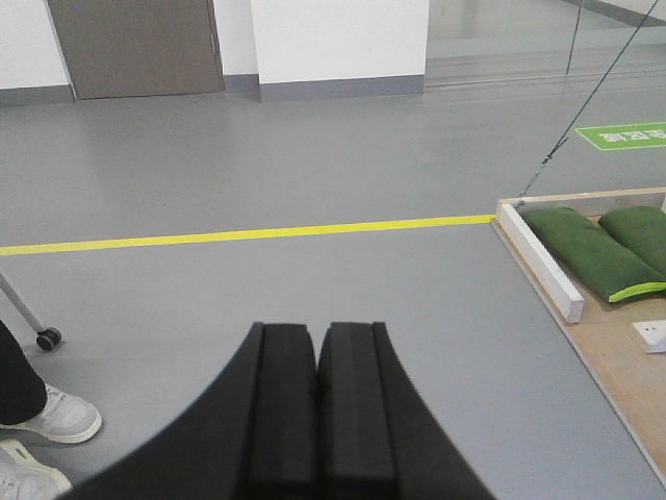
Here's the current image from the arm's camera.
Question: I'd like the distance from the camera to the surface at x=512, y=429.
[A] 4 feet [B] 2 feet
Answer: [A]

Question: how far between the surface at x=512, y=429 and the surface at x=267, y=254
[A] 3 feet [B] 2 feet
Answer: [A]

Question: Estimate the distance that separates the surface at x=532, y=148 and the surface at x=152, y=101.
[A] 4 feet [B] 7 feet
Answer: [B]

Question: What's the camera depth reading for the surface at x=656, y=108?
[A] 5 feet [B] 8 feet
Answer: [B]

Question: What's the length of the vector from the surface at x=395, y=64 to the surface at x=656, y=108?
[A] 9 feet [B] 4 feet
Answer: [B]

